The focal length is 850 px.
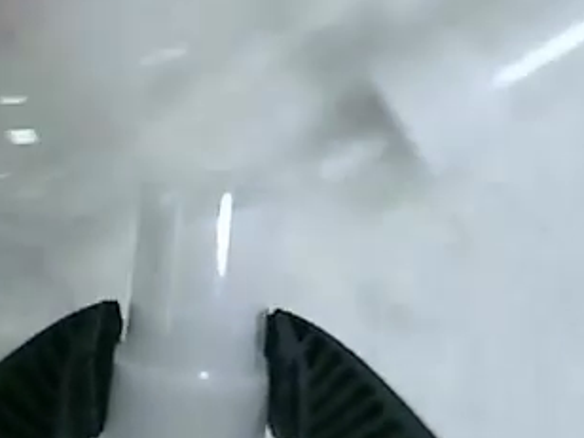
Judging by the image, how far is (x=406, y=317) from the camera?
177 mm

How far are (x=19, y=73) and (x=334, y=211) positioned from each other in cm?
6.9

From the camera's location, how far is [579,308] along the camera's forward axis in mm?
179

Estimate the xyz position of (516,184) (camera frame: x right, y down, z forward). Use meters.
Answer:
(0.045, -0.007, 0.176)

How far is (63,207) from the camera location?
0.566 ft

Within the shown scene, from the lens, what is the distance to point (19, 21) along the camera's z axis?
0.550 feet

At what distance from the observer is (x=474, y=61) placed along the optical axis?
0.567ft

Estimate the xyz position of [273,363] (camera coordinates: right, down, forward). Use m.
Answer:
(-0.003, 0.022, 0.128)

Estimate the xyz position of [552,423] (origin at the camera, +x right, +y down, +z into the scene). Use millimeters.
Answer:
(53, 42, 181)

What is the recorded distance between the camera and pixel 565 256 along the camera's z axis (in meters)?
0.177

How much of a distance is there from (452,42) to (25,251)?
9.6 centimetres

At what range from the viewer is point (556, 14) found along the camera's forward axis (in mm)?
172

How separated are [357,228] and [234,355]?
5.6 cm

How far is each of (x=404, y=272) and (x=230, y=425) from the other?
2.51 inches

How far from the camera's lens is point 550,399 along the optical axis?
0.180 metres

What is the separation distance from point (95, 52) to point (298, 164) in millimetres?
46

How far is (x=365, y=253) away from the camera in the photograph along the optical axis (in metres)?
0.176

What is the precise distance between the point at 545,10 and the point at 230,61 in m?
0.062
